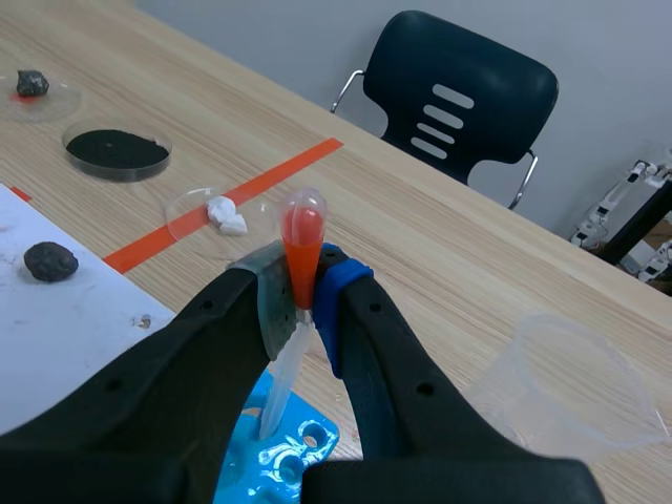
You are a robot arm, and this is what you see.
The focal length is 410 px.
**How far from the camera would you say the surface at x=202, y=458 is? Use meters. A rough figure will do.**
0.08 m.

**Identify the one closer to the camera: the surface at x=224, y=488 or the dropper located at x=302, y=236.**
The dropper located at x=302, y=236.

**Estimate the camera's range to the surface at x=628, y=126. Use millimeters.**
1421 mm.

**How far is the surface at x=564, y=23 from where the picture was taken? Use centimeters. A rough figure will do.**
124 cm.

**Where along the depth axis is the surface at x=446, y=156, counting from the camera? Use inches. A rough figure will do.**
44 in.

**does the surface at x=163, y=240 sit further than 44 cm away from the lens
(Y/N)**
N.

